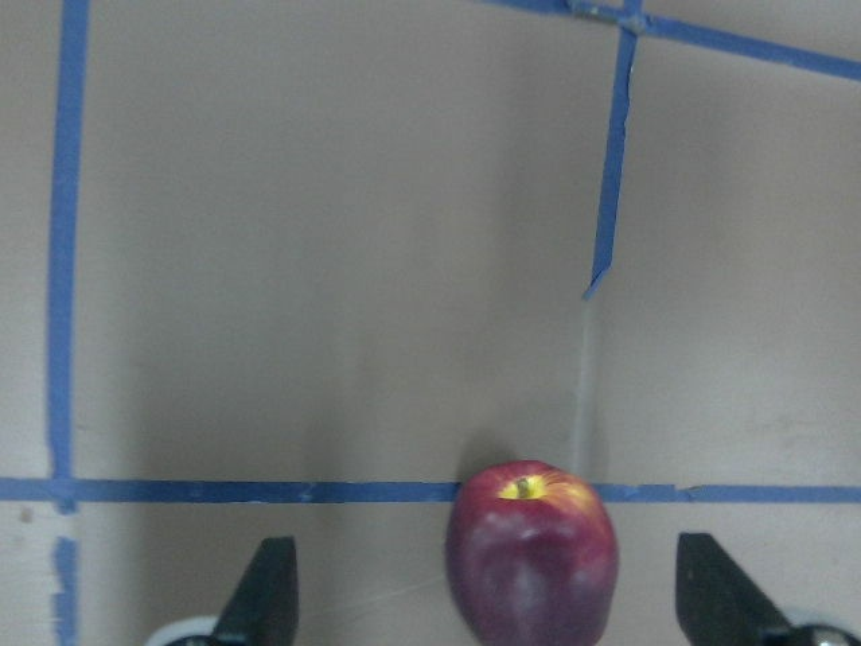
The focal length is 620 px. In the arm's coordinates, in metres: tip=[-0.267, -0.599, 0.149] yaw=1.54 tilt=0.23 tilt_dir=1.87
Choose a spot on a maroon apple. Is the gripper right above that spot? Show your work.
Maroon apple: at (530, 541)
Spot straight below the gripper: (400, 435)
Error right in the image ≈ 0.044 m
Error up in the image ≈ -0.035 m
Image right, in the arm's axes = (cos(yaw), sin(yaw)) = (cos(1.54), sin(1.54)) = (0.031, 1.000)
Image up, in the arm's axes = (-sin(yaw), cos(yaw)) = (-1.000, 0.031)
Move = error right · image right + error up · image up = 0.044 · (0.031, 1.000) + (-0.035) · (-1.000, 0.031) = (0.036, 0.043) m
Goal = tip + move = (-0.267, -0.599) + (0.036, 0.043) = (-0.231, -0.556) m
Length of the move = √(0.036² + 0.043²) = 0.056 m
Lined up (within 0.02 m)? 0.056 ≥ 0.02, so no
